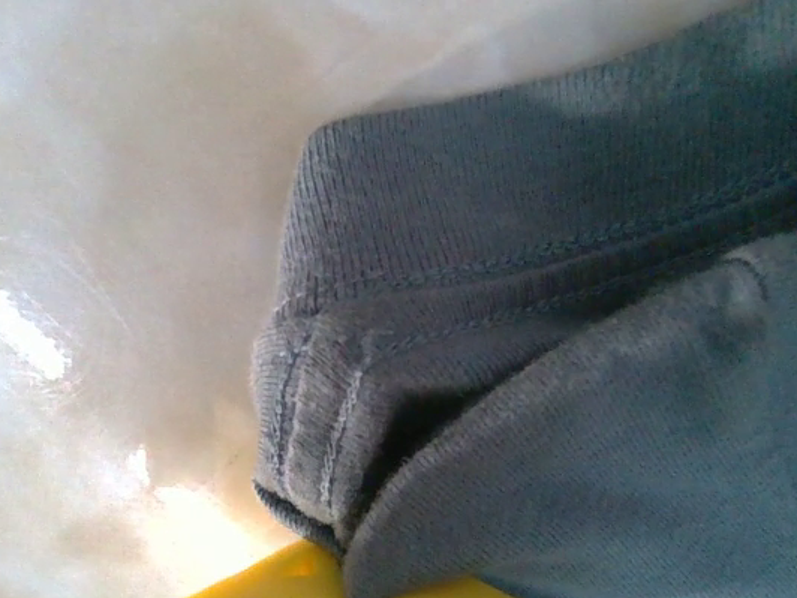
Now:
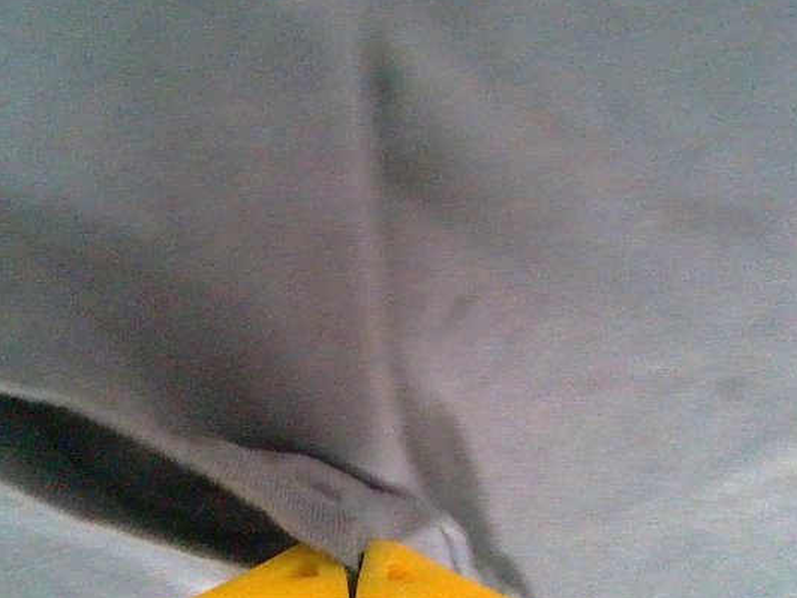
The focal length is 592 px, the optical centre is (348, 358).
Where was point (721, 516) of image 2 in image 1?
out of view
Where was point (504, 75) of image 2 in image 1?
out of view
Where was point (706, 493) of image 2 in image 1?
out of view
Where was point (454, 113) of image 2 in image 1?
out of view
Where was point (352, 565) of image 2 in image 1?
on the gripper
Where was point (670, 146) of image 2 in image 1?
out of view
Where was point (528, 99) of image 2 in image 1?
out of view
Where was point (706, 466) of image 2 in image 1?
out of view
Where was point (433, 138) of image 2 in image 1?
out of view
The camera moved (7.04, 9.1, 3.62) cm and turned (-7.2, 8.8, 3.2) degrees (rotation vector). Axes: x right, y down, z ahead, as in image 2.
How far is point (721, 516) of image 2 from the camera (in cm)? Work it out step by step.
Match in image 1: out of view, so can't triangulate
Estimated depth ≈ 18.8 cm
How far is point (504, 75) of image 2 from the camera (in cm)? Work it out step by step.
Match in image 1: out of view, so can't triangulate
Estimated depth ≈ 10.4 cm
